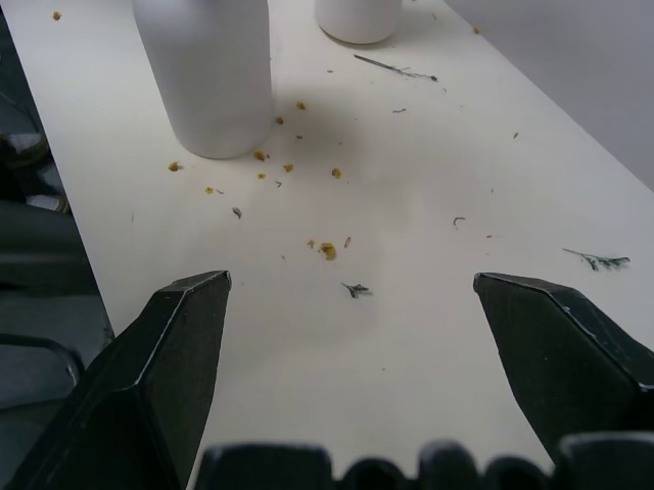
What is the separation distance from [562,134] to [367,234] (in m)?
0.203

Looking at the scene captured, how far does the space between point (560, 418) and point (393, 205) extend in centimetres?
22.4

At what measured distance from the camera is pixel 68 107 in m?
0.304

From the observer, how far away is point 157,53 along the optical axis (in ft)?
0.743

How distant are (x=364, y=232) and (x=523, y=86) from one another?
22.4 centimetres

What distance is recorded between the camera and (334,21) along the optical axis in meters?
0.355

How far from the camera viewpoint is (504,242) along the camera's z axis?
281mm

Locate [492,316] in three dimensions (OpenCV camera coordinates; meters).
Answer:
(0.040, 0.018, 0.097)

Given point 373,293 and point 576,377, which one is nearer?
point 576,377

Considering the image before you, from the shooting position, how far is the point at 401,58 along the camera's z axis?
368mm

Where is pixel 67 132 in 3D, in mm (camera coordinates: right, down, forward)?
(-187, -81, 293)

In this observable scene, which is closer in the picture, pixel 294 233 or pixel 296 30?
pixel 294 233

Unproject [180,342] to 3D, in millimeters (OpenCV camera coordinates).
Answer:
(-25, 17, 70)

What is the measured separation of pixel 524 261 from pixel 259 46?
221 millimetres

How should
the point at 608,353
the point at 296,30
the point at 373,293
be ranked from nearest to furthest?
the point at 608,353, the point at 373,293, the point at 296,30

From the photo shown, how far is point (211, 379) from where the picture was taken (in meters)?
0.087

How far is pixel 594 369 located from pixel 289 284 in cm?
19.9

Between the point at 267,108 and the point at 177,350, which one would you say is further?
the point at 267,108

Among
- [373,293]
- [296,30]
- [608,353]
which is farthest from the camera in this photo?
[296,30]

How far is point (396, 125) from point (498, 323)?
26.0cm

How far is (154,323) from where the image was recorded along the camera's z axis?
0.223 ft

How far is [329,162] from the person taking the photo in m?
0.302

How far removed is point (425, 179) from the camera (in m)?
0.303
